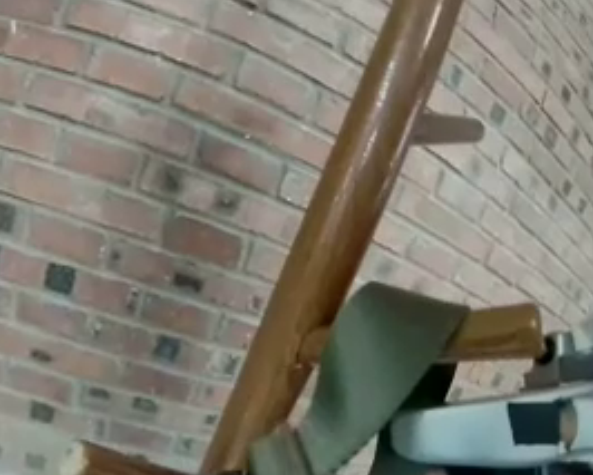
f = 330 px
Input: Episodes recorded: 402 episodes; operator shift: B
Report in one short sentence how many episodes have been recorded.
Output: 402 episodes have been recorded.
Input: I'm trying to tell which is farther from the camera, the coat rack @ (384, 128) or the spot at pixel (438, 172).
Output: The spot at pixel (438, 172).
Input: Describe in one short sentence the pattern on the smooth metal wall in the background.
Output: The wall isn't smooth metal; it has a brick pattern.
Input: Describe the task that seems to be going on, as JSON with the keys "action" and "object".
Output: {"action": "hang on or take off a rack", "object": "green strap"}
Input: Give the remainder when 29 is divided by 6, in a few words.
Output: The remainder is 5
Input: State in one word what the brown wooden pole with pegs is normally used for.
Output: Hanging
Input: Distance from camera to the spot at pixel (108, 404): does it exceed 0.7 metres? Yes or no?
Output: No.
